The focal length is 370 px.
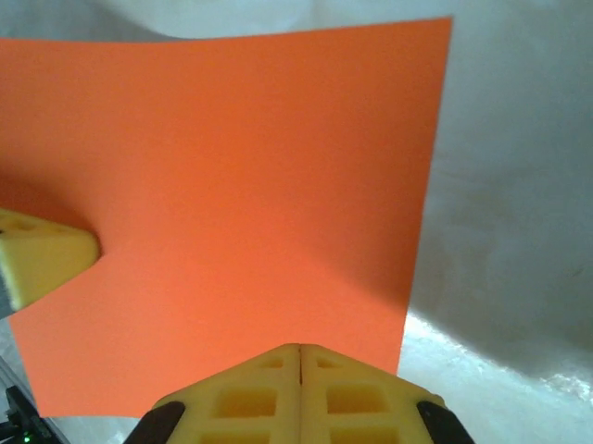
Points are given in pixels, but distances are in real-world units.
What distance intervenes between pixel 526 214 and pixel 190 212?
0.391 ft

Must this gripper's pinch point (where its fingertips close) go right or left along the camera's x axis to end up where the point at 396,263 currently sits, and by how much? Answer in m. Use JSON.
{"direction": "right", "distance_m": 0.027}

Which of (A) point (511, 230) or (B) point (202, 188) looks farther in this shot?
(B) point (202, 188)

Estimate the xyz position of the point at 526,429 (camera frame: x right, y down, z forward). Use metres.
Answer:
(0.058, 0.052, 0.092)

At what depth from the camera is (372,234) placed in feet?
0.346

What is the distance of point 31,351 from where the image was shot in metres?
0.197

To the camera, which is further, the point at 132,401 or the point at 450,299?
the point at 132,401

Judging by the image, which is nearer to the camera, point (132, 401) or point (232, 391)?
point (232, 391)

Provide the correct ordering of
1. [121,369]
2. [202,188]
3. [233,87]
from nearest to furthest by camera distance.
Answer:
1. [233,87]
2. [202,188]
3. [121,369]

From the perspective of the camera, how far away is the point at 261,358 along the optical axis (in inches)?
3.21

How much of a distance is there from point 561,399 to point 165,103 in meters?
0.157

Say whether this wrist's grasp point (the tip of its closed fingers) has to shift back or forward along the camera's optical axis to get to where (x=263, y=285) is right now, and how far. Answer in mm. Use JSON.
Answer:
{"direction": "forward", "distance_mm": 44}

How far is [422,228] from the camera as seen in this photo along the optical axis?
96 millimetres

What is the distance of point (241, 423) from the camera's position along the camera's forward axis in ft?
0.191

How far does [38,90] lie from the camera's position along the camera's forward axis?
0.160 metres

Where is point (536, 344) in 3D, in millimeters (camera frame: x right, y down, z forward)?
(57, 28, 86)

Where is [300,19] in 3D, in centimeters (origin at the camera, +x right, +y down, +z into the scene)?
(0.1, -5.9, 10.4)

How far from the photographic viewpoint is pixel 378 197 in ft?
0.334

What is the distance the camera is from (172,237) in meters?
0.159

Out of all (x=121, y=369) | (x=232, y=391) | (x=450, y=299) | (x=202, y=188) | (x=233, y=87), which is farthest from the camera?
(x=121, y=369)

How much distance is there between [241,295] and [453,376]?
8.2 centimetres

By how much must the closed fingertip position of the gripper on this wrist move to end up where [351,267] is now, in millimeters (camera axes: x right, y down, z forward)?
(16, -22, 19)

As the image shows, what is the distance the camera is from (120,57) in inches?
5.73

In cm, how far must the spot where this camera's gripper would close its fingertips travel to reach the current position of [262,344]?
5.6

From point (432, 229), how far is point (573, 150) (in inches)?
1.35

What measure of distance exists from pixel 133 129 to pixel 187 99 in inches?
1.24

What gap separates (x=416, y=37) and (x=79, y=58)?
139 mm
